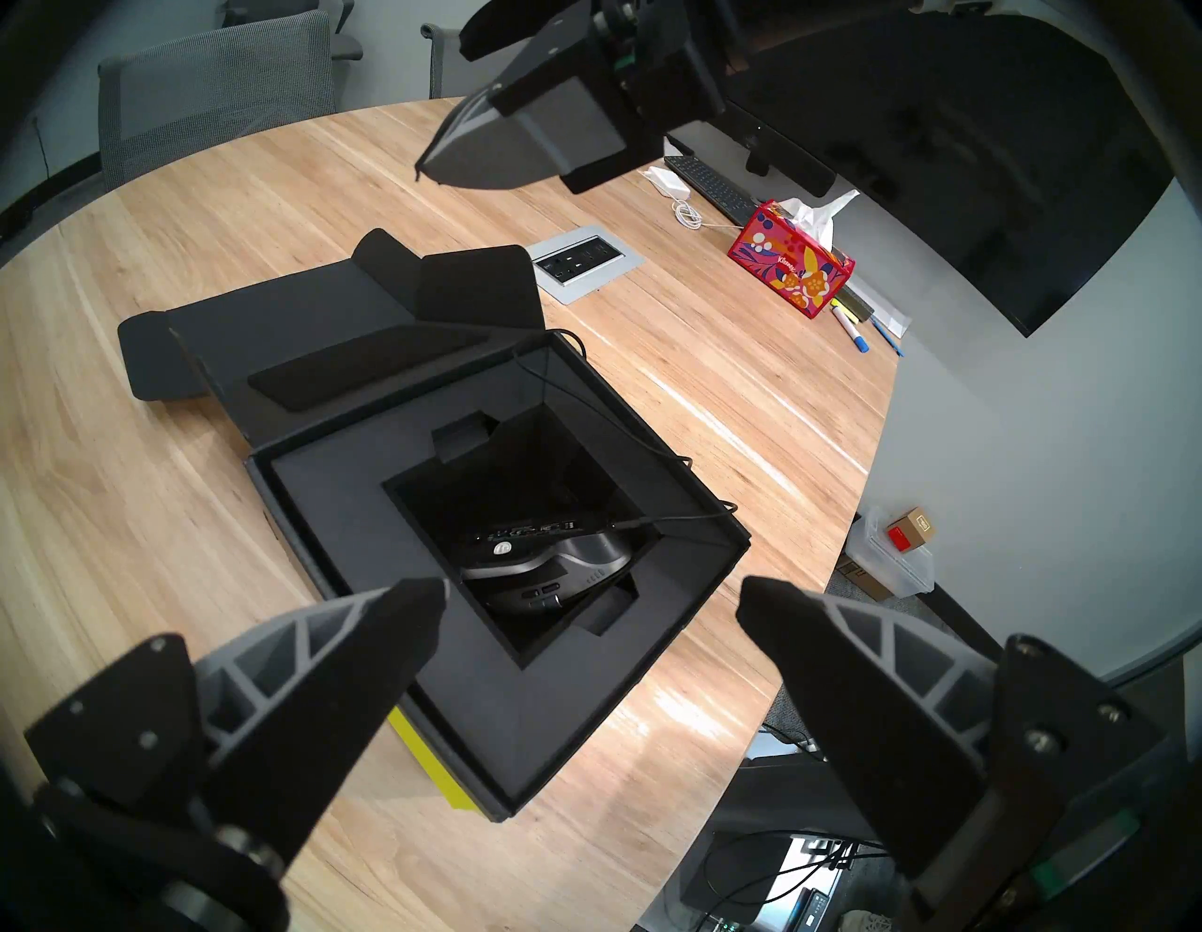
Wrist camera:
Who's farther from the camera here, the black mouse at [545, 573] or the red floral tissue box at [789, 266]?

red floral tissue box

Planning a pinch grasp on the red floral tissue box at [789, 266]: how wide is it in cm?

12.3

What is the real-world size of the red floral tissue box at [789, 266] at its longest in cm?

22.7

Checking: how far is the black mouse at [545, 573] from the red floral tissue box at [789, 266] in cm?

87.5

